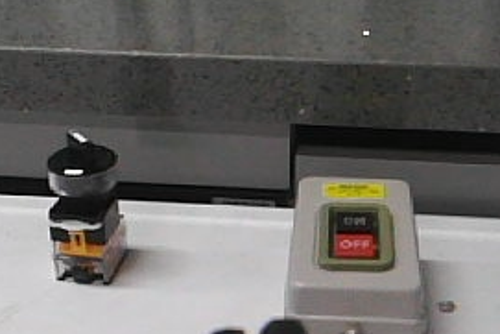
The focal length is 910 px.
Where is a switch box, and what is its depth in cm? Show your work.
Position in the image: (355, 279)
Endpoints: (288, 278), (421, 278)
Size in pixels = 421 - 288 = 133 px
Actual size ≈ 5.6 cm
Depth = focal length × actual size / size in pixels = 910 × 5.6 / 133 = 38.3 cm
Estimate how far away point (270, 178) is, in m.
0.549
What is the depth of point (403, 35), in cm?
53.6
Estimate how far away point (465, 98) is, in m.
0.491
